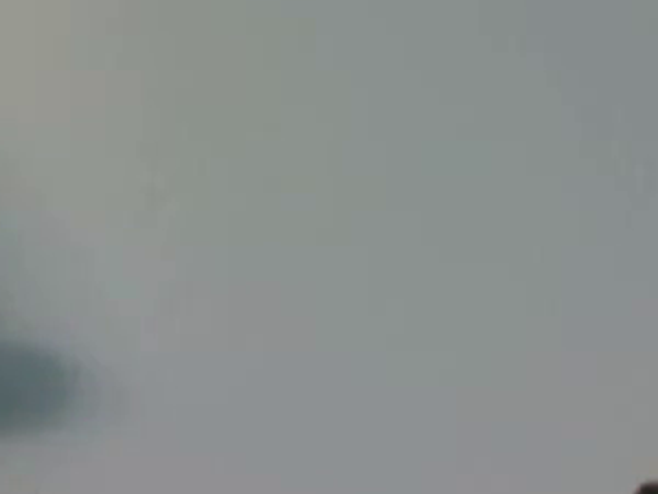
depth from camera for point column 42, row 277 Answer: Approximately 0.522 meters.
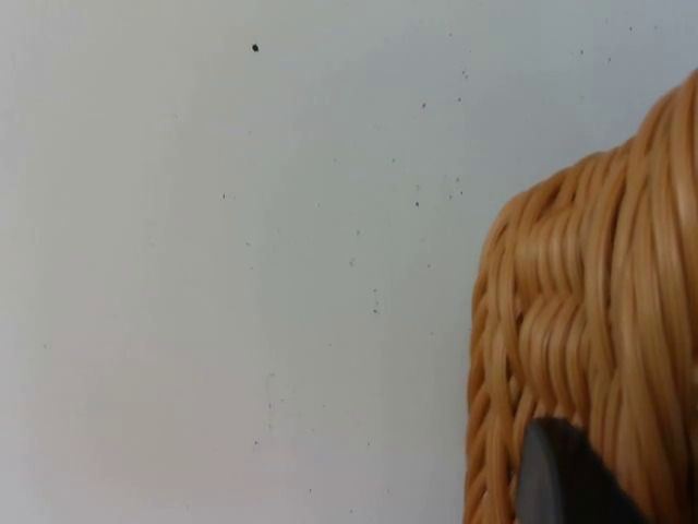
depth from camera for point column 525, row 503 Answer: Approximately 0.116 meters.
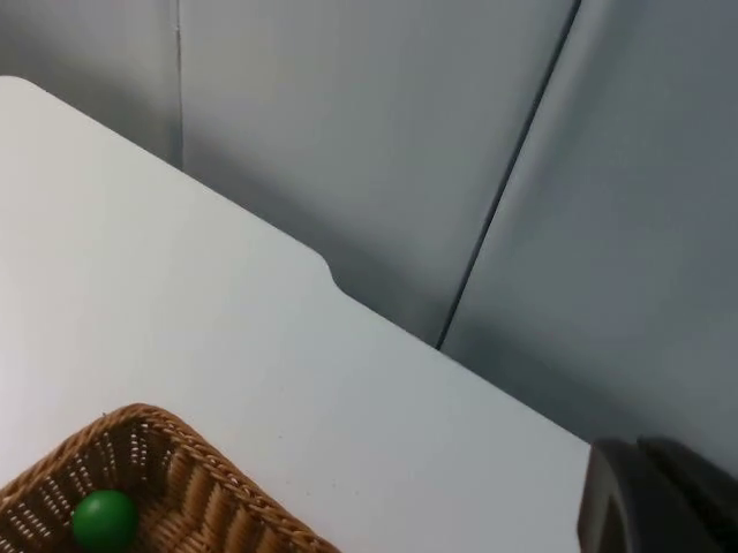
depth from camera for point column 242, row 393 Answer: Approximately 0.612 meters.
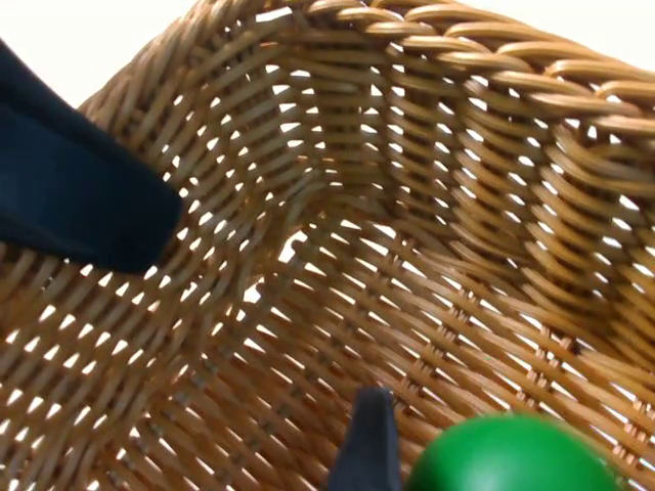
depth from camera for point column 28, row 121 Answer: Approximately 0.125 meters.
